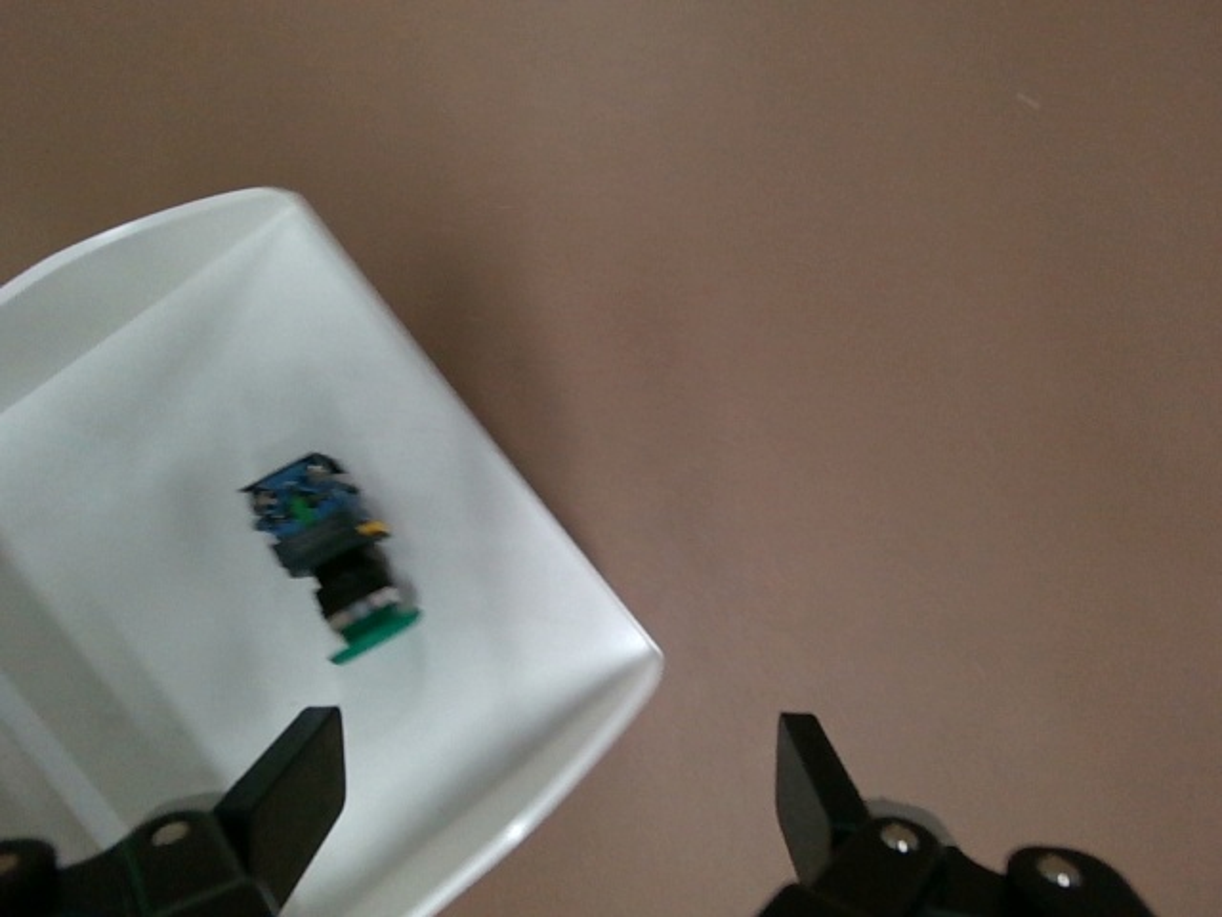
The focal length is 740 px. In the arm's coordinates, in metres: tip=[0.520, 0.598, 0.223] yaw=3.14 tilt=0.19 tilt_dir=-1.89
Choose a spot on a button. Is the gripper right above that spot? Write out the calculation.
Button: pixel (331, 554)
Spot straight below the gripper: (566, 622)
Gap right in the picture ≈ -0.101 m
Gap up in the picture ≈ 0.031 m
Picture right, in the arm's axes = (cos(yaw), sin(yaw)) = (cos(3.14), sin(3.14)) = (-1.000, 0.002)
Picture up, in the arm's axes = (-sin(yaw), cos(yaw)) = (-0.002, -1.000)
Move = gap right × picture right + gap up × picture up = -0.101 × (-1.000, 0.002) + 0.031 × (-0.002, -1.000) = (0.101, -0.031) m
New position = tip + move = (0.520, 0.598) + (0.101, -0.031) = (0.621, 0.567) m
Distance to move = √(0.101² + (-0.031)²) = 0.106 m
Lined up (within 0.02 m)? 0.106 ≥ 0.02, so no
